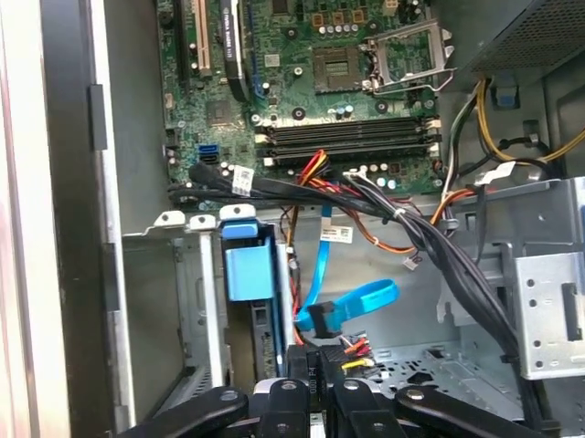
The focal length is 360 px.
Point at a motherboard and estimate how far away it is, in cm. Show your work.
Pixel: (271, 81)
Edge pixels: (164, 97), (434, 97)
Span in the image = 434 - 164 = 270 px
True span: about 24.4 cm
Depth = focal length * true span / span in the image = 360 * 24.4 / 270 = 32.5 cm
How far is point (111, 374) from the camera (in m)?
0.166
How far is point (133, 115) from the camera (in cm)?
24.5
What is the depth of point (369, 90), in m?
0.326
